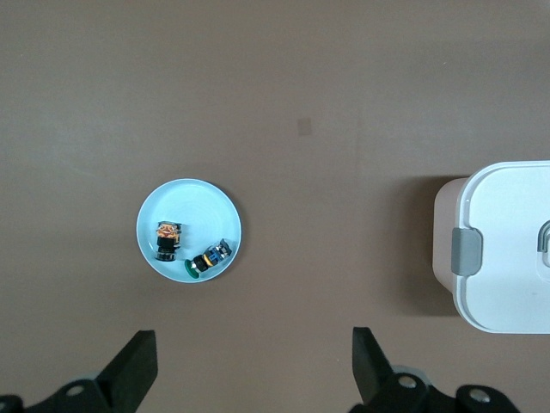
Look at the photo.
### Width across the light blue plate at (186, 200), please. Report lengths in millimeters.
Approx. 186 millimeters

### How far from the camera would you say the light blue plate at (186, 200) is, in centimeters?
Approx. 59.3 centimeters

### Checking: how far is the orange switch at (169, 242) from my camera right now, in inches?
Approx. 22.6 inches

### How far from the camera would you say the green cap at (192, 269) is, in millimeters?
Approx. 583 millimeters

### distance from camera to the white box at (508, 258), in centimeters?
Approx. 44.7 centimeters

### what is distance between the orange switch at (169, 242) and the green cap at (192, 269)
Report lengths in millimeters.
Approx. 62 millimeters

